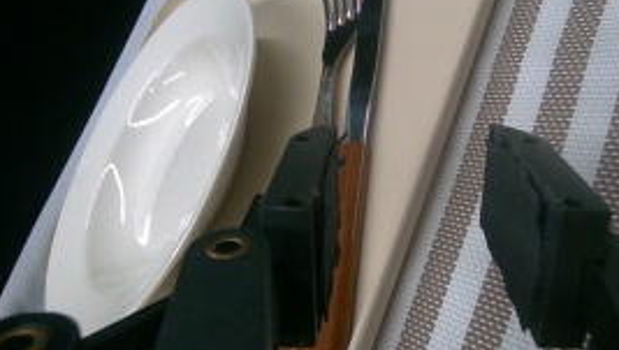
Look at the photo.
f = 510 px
1. Compute the norm of the vector from point [492, 274] to point [265, 15]. Use centimetres. Leave out the unit.
23.3
2. Which is at less depth: point [121, 212] or point [527, 5]?
point [527, 5]
3. How far is point [492, 274] from me, looking through this camera? Use centimetres. Leave out the unit.
14.0
4. Point [156, 212]: less than 14 cm from camera?
no
5. Hey, which is nearer the camera, point [613, 137] or point [395, 61]?
point [613, 137]
6. How far do you reckon point [613, 137] is from point [121, 212]? Use centimetres. Leave out the unit.
29.8
7. Check: point [265, 15] nearer than 13 cm to camera?
no
8. how far is it point [395, 61] to point [156, 212]
Use centimetres. Leave out the unit.
20.1
